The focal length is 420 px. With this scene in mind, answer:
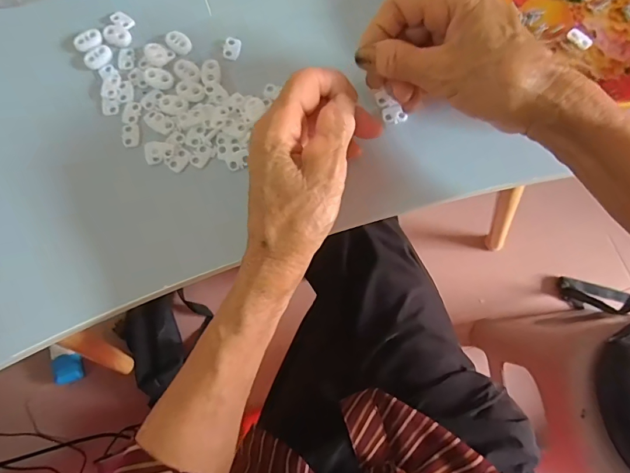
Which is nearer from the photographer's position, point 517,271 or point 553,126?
point 553,126

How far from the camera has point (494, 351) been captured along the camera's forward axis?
87.1 centimetres

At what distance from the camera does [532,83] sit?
216mm

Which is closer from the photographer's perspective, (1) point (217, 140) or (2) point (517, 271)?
(1) point (217, 140)

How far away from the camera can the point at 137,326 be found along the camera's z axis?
3.065ft

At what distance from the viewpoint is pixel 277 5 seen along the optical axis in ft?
1.108

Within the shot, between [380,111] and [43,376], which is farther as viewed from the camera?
[43,376]

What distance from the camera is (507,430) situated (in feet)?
1.242

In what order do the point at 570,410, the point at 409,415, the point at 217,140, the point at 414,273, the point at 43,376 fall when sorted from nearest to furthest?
1. the point at 217,140
2. the point at 409,415
3. the point at 414,273
4. the point at 570,410
5. the point at 43,376

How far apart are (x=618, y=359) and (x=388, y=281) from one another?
1.549 feet

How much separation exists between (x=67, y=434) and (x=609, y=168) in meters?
1.220

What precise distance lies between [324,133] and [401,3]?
9.5 centimetres

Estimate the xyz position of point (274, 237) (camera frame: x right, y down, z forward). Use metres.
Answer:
(-0.022, 0.001, 0.231)

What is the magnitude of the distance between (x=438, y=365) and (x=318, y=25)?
13.15 inches

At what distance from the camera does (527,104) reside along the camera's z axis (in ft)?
0.720

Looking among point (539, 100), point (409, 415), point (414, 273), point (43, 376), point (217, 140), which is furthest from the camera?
point (43, 376)

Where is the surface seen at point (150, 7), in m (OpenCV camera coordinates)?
(-0.133, -0.184, 0.335)

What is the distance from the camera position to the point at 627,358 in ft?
2.095

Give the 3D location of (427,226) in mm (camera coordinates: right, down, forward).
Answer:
(277, -24, 1021)

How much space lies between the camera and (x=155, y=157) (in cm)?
30.5

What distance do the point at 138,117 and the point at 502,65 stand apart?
250 mm

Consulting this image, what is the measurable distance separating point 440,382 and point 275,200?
28.7 cm

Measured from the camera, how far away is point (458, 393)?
40.7 cm
